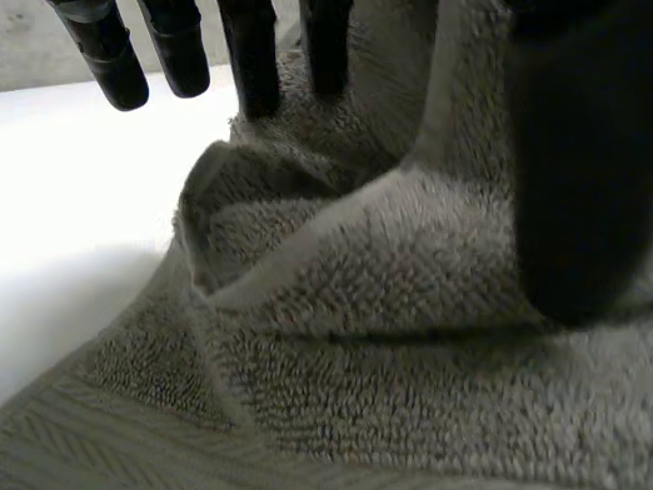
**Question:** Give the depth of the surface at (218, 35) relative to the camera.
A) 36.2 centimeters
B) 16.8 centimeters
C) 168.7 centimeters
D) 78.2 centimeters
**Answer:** D) 78.2 centimeters

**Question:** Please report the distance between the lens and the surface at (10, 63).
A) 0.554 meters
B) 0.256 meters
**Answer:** A) 0.554 meters

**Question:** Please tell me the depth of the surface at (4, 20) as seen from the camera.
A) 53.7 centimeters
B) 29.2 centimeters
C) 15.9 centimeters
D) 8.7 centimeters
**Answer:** A) 53.7 centimeters

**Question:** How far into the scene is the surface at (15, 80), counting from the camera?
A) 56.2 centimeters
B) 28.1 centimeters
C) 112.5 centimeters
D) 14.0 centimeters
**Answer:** A) 56.2 centimeters

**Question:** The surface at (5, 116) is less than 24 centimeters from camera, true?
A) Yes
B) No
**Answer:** B) No

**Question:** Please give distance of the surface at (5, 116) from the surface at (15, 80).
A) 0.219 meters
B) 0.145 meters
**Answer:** B) 0.145 meters

